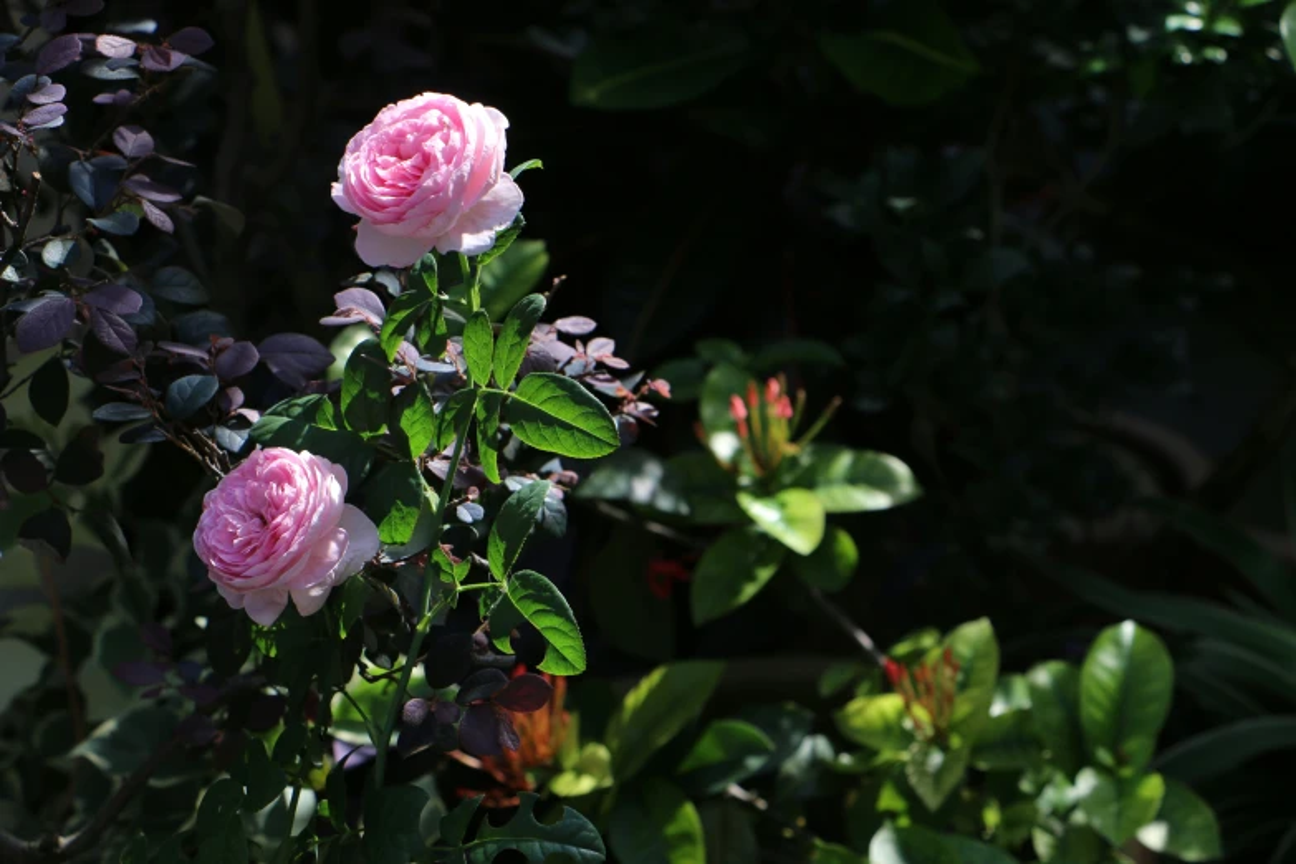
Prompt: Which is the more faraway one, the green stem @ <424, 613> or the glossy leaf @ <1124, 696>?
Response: the glossy leaf

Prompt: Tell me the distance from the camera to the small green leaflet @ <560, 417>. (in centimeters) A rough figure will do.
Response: 80 centimeters

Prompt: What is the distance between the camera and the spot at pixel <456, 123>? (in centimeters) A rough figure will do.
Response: 77 centimeters

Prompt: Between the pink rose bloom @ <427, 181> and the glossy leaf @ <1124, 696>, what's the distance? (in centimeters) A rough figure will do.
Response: 54 centimeters

